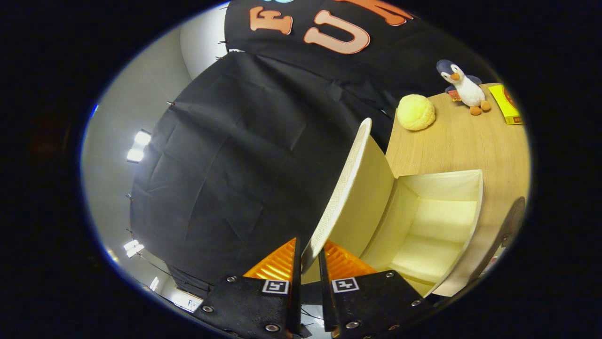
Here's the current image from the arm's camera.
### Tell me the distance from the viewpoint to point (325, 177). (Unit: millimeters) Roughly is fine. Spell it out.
Eight hundred ninety millimetres.

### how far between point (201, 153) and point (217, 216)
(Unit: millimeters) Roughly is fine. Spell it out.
Four hundred seven millimetres.

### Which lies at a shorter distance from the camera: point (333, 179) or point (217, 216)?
Point (217, 216).

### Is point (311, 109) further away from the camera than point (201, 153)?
Yes.

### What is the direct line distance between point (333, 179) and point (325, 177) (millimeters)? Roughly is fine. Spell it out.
Fifty-three millimetres.

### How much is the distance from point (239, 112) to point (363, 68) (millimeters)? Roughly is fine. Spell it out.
Seven hundred eighty-two millimetres.

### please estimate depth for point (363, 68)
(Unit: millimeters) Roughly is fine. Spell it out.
Six hundred thirty-one millimetres.

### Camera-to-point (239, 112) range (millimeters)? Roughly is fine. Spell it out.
Seven hundred sixty-eight millimetres.

